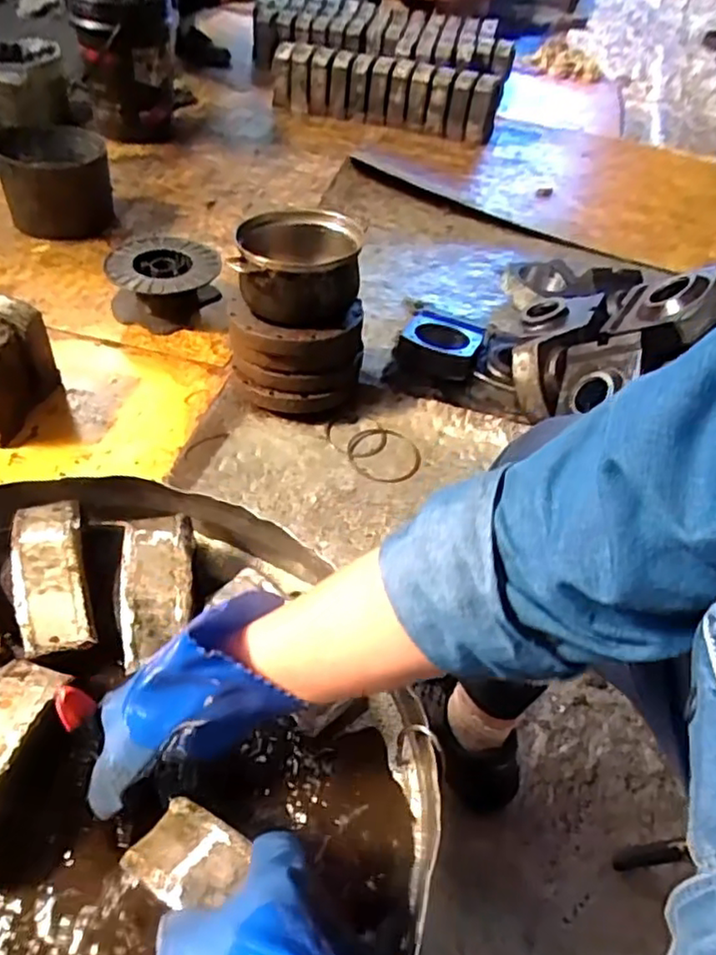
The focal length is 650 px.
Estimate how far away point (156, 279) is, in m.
1.337
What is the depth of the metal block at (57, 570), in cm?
57.3
